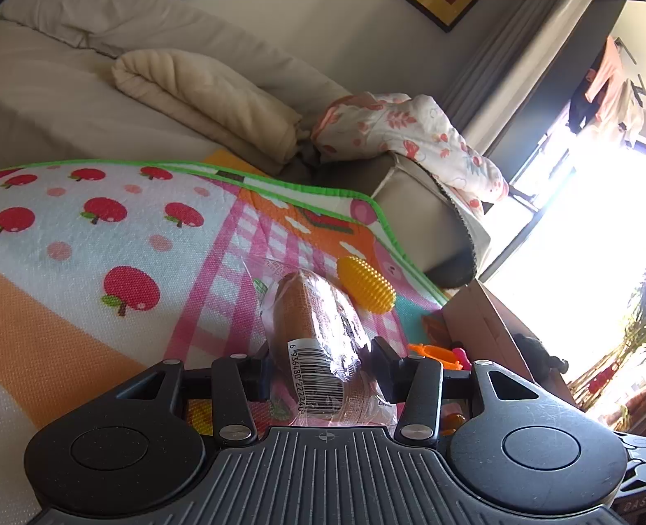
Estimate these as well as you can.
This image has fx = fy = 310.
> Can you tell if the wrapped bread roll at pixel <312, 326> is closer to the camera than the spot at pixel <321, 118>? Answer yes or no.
yes
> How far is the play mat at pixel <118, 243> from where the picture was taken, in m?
The play mat at pixel <118, 243> appears at a camera distance of 0.147 m.
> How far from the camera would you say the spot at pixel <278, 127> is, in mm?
The spot at pixel <278, 127> sits 546 mm from the camera.
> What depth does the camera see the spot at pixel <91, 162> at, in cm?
From the viewpoint of this photo, the spot at pixel <91, 162> is 20.0 cm away.
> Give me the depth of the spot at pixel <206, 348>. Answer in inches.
The distance from the camera to the spot at pixel <206, 348> is 5.5 in.
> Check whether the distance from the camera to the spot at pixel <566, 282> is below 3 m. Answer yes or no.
yes
